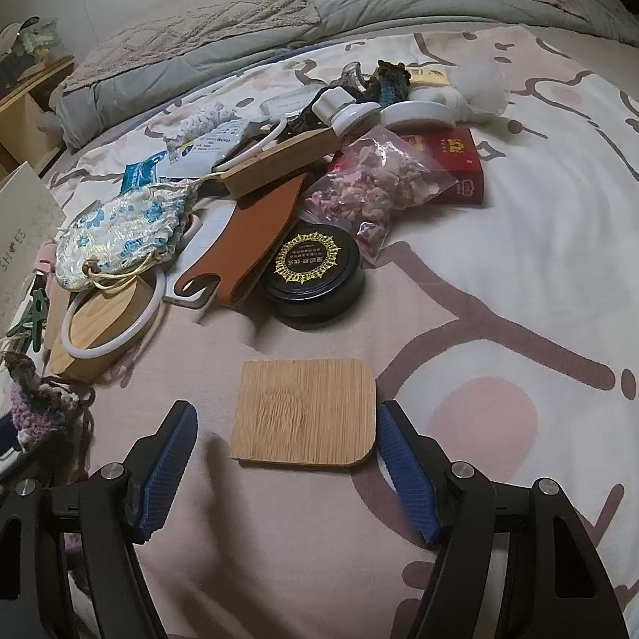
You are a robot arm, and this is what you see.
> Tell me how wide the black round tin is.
4.3 centimeters.
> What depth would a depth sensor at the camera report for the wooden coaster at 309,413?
11.6 centimeters.
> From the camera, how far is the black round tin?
13.5 centimeters.
